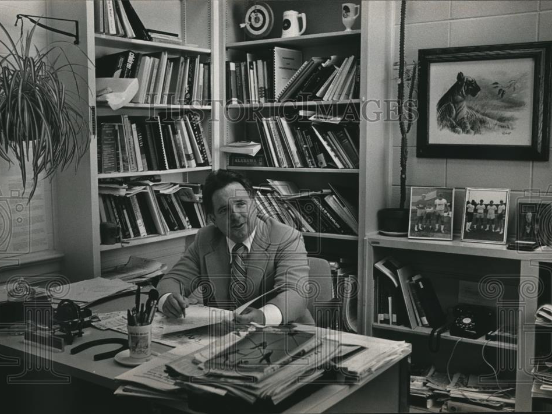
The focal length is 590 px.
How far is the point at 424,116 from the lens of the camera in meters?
3.18

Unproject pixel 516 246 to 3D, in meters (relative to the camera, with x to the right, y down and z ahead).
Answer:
(1.12, 0.18, 2.75)

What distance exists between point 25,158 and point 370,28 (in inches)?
72.6

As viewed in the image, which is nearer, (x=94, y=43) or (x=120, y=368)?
(x=120, y=368)

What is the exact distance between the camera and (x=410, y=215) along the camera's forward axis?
10.0 ft

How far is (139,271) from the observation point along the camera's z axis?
2.96 metres

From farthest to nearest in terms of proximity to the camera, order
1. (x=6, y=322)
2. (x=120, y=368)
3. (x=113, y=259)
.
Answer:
1. (x=113, y=259)
2. (x=6, y=322)
3. (x=120, y=368)

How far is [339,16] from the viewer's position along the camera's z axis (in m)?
3.44

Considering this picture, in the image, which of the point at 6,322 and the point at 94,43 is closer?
the point at 6,322

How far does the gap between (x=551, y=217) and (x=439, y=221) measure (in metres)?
0.52

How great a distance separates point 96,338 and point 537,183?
2191mm

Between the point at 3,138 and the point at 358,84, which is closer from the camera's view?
the point at 3,138

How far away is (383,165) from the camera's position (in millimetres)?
3284

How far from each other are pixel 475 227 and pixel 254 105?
1.45 meters

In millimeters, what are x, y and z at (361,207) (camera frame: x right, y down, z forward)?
(452, 3, 3126)

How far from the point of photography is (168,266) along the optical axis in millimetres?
3534

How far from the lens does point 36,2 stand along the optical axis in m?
2.87

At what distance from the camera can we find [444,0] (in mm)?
3088

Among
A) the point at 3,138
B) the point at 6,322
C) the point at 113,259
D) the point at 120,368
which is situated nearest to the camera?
the point at 120,368

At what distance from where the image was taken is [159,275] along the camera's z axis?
9.80ft

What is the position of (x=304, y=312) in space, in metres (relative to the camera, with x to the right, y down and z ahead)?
(0.11, 0.41, 2.32)

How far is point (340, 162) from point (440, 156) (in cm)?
53

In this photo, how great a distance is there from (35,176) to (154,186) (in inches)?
37.0
